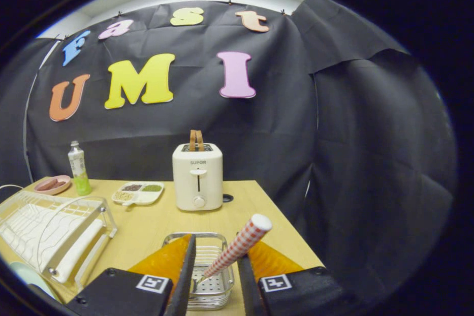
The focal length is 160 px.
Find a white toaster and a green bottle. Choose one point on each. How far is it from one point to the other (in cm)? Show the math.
White toaster: pixel (197, 167), depth ~ 36.8 cm
Green bottle: pixel (77, 171), depth ~ 40.4 cm
Difference across the image ~ 43.1 cm
Depth difference = 40.4 - 36.8 = 3.6 cm
Distance = sqrt(difference across the image**2 + depth difference**2) = sqrt(43.1**2 + 3.6**2) = 43.3 cm
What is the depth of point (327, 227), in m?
0.596
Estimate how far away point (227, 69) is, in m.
0.610
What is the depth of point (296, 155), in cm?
76.2
